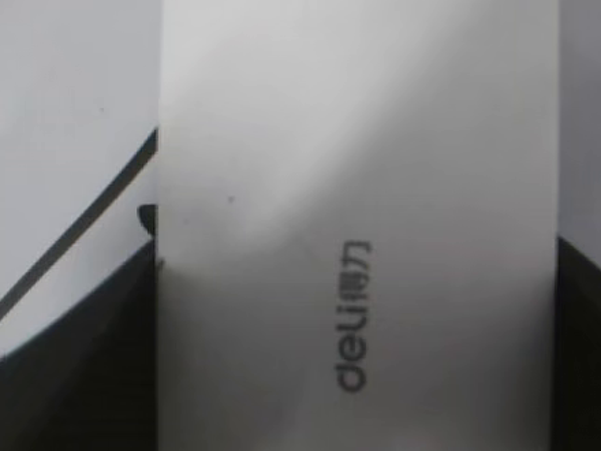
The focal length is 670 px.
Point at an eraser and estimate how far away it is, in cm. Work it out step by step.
Location: (355, 176)
Edge pixels: (157, 187), (556, 187)
Size in the image = 556 - 157 = 399 px
True size ≈ 6.1 cm
Distance = focal length × true size / size in the image = 670 × 6.1 / 399 = 10.2 cm
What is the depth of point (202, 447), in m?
0.101
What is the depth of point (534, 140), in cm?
10.0
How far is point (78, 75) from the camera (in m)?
0.138
